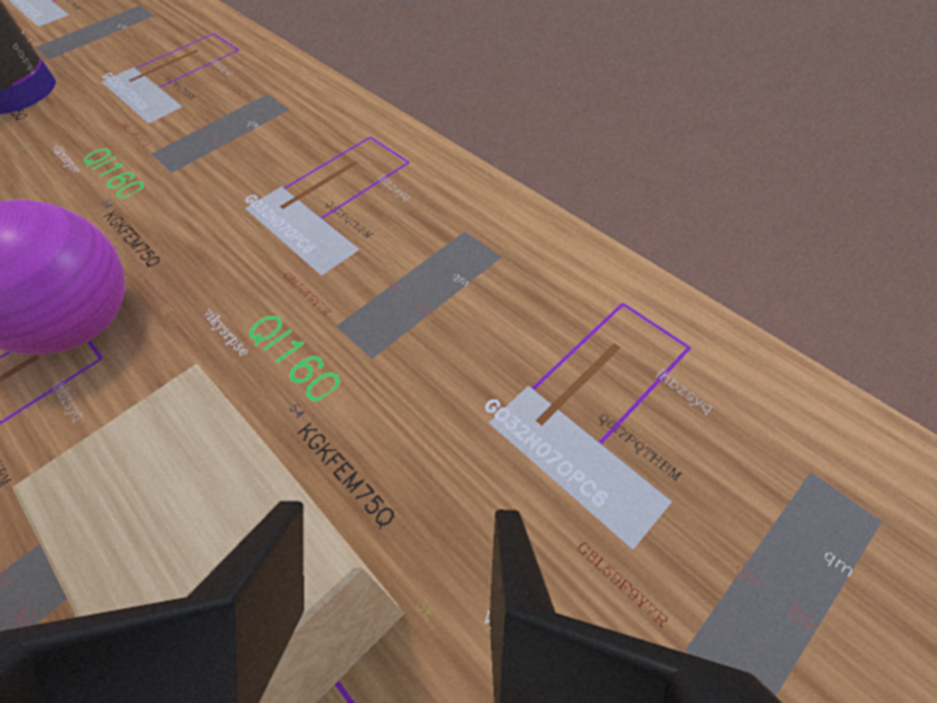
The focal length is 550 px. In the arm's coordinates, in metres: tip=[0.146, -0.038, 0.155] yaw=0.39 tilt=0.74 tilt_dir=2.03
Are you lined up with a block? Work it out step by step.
Block: at (185, 516)
Spot straight below the gripper: (447, 638)
Offset right in the image ≈ -0.062 m
Offset up in the image ≈ 0.018 m
Image right, in the arm's axes = (cos(yaw), sin(yaw)) = (cos(0.39), sin(0.39)) = (0.925, 0.380)
Image up, in the arm's axes = (-sin(yaw), cos(yaw)) = (-0.380, 0.925)
Move = offset right × image right + offset up × image up = -0.062 × (0.925, 0.380) + 0.018 × (-0.380, 0.925) = (-0.064, -0.007) m
New position = tip + move = (0.146, -0.038) + (-0.064, -0.007) = (0.082, -0.045) m
Length of the move = √((-0.064)² + (-0.007)²) = 0.064 m
Lined up (within 0.02 m)? 0.064 ≥ 0.02, so no
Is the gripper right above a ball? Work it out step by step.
Ball: at (54, 279)
Spot straight below the gripper: (447, 638)
Offset right in the image ≈ -0.161 m
Offset up in the image ≈ 0.118 m
Image right, in the arm's axes = (cos(yaw), sin(yaw)) = (cos(0.39), sin(0.39)) = (0.925, 0.380)
Image up, in the arm's axes = (-sin(yaw), cos(yaw)) = (-0.380, 0.925)
Move = offset right × image right + offset up × image up = -0.161 × (0.925, 0.380) + 0.118 × (-0.380, 0.925) = (-0.194, 0.048) m
New position = tip + move = (0.146, -0.038) + (-0.194, 0.048) = (-0.048, 0.010) m
Length of the move = √((-0.194)² + 0.048²) = 0.200 m
Lined up (within 0.02 m)? 0.200 ≥ 0.02, so no
